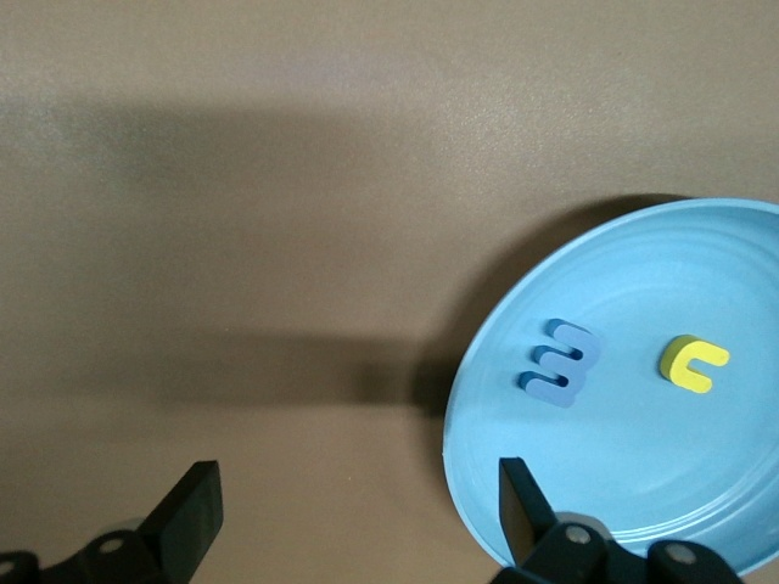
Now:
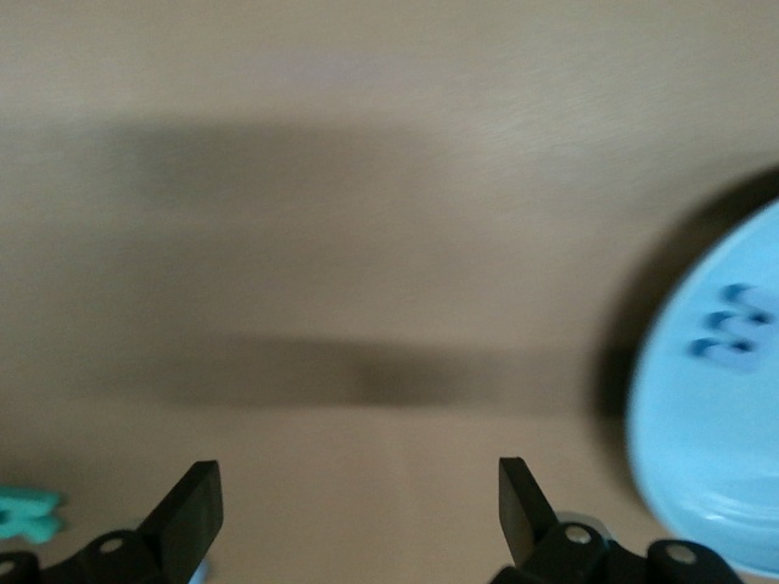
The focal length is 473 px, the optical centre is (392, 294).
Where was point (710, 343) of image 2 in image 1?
[528, 374]
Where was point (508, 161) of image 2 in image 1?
[316, 192]
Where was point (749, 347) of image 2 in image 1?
[561, 382]
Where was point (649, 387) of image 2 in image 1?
[465, 419]
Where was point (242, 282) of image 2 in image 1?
[51, 307]
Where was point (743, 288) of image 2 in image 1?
[558, 324]
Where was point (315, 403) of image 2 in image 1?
[139, 428]
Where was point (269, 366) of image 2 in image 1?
[87, 391]
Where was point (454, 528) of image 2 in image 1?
[292, 552]
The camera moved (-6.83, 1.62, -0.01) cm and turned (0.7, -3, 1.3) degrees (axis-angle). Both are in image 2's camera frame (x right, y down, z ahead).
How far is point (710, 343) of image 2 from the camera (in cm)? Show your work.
In image 1: (528, 374)
Lens distortion: small
Without the rotation = (528, 374) rotated by (-0.7, 3, -1.3) degrees = (557, 378)
Parallax in x = 557 - 710 = -153 px
Pixels from centre = 557 - 392 = 165 px
Depth = (focal length * move right - pixels from centre * move ahead) / parallax = (473 * (-6.83) - 165 * (-0.01)) / (-153) = (-3230.59 - (-1.65)) / (-153) = -3228.94 / (-153) = 21.1 cm
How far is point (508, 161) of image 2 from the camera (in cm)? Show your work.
In image 1: (316, 192)
Lens distortion: small
Without the rotation = (316, 192) rotated by (-0.7, 3, -1.3) degrees = (339, 200)
Parallax in x = 339 - 508 = -169 px
Pixels from centre = 339 - 392 = -53 px
Depth = (focal length * move right - pixels from centre * move ahead) / parallax = (473 * (-6.83) - (-53) * (-0.01)) / (-169) = (-3230.59 - 0.53) / (-169) = -3231.12 / (-169) = 19.1 cm
